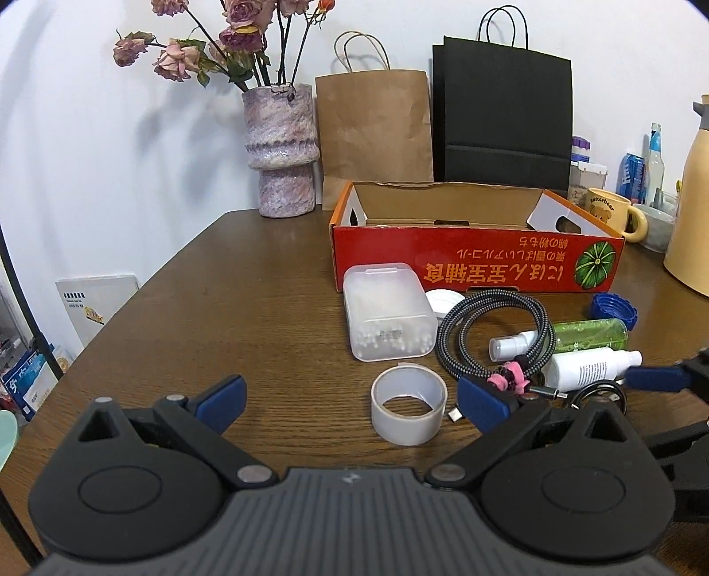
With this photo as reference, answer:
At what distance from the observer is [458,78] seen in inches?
17.80

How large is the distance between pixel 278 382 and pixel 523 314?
234 mm

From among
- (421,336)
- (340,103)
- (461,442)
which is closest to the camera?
(461,442)

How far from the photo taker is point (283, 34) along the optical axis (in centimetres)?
39.1

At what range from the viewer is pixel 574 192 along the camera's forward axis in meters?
0.534

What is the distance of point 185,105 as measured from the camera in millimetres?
580

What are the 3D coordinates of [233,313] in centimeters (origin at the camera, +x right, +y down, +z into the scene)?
(-12.0, 1.8, 31.8)

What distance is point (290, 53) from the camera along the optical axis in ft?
1.729

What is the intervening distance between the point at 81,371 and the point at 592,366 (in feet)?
1.439

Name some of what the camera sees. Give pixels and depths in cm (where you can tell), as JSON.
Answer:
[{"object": "tape roll", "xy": [408, 412]}, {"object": "coiled braided cable", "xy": [496, 332]}, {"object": "red cardboard box", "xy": [477, 262], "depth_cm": 31.0}, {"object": "frosted plastic case", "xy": [388, 317], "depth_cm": 23.7}]

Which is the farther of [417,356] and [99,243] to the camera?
[99,243]

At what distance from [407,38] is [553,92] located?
301 millimetres

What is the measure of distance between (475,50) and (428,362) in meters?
0.528

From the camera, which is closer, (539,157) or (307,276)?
(307,276)

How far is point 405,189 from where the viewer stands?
503 mm

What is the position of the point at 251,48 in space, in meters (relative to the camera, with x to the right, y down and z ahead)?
(-0.155, -0.379, 0.385)

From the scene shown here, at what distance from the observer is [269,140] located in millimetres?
503

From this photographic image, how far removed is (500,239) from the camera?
0.965 feet
